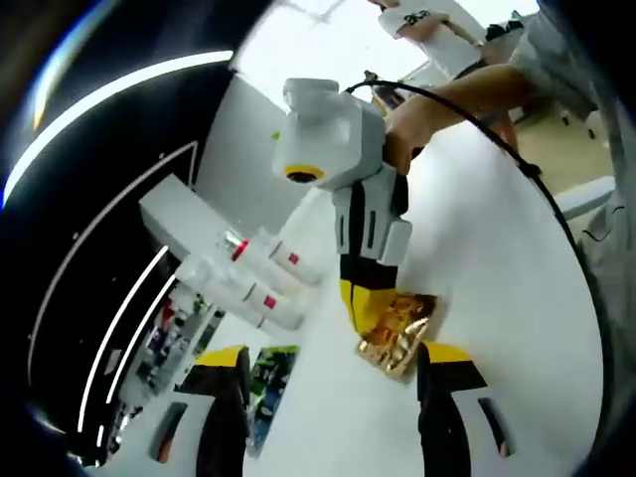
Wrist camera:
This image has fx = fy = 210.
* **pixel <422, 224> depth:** 21.1 cm
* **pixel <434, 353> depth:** 8.6 cm
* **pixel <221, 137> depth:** 257.8 cm
